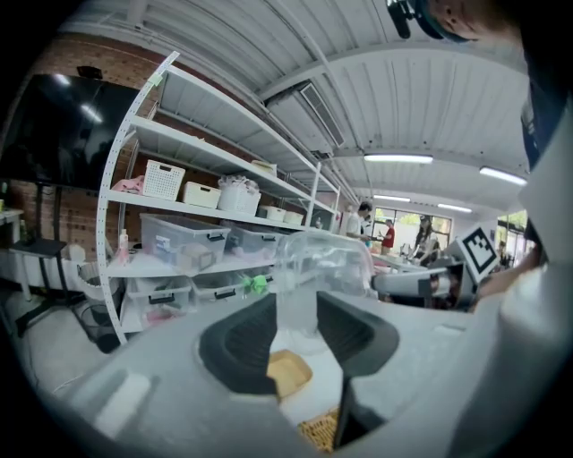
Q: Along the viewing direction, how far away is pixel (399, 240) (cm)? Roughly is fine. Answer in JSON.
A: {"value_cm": 480}
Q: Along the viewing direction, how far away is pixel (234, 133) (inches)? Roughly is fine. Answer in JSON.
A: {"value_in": 46}
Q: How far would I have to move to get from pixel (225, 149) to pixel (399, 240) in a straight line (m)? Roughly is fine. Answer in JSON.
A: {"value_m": 6.42}
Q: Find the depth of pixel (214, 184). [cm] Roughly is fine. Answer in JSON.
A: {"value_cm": 136}
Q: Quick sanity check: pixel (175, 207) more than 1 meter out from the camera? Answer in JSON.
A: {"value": false}
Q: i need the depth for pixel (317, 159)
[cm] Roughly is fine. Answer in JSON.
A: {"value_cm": 274}
